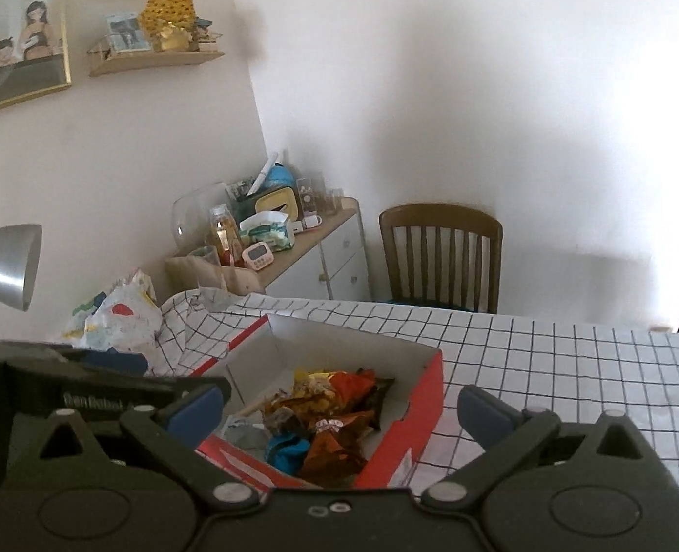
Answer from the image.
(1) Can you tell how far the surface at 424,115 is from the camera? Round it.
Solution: ~1.05 meters
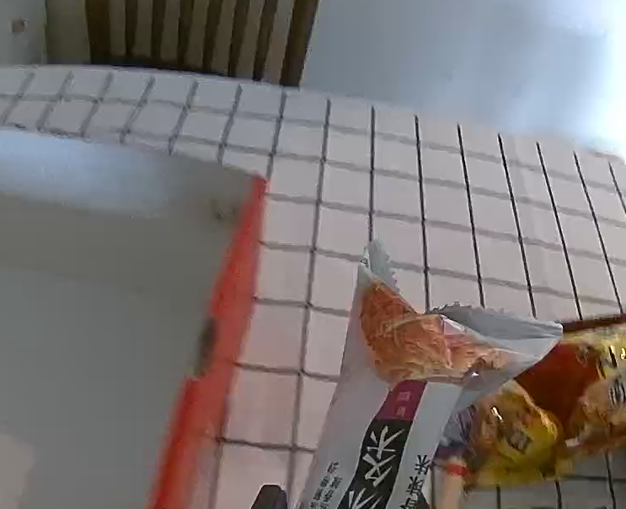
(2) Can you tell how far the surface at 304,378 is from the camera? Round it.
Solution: ~0.34 meters
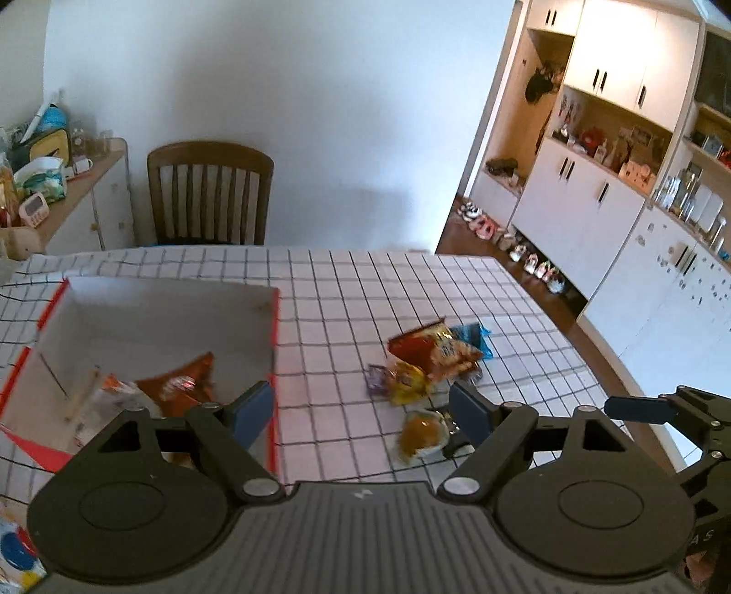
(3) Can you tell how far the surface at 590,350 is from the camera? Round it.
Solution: ~1.78 meters
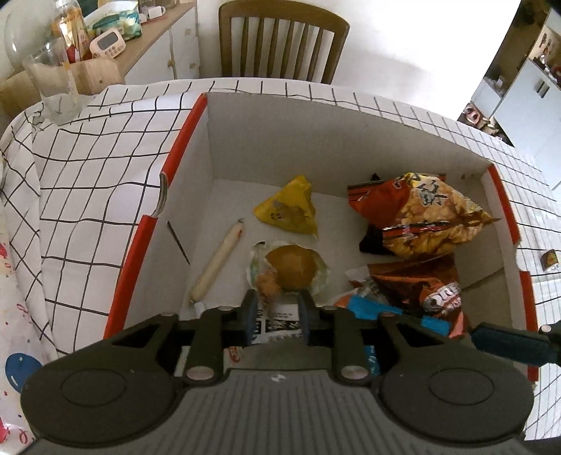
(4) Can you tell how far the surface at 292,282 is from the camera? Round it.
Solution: ~0.20 meters
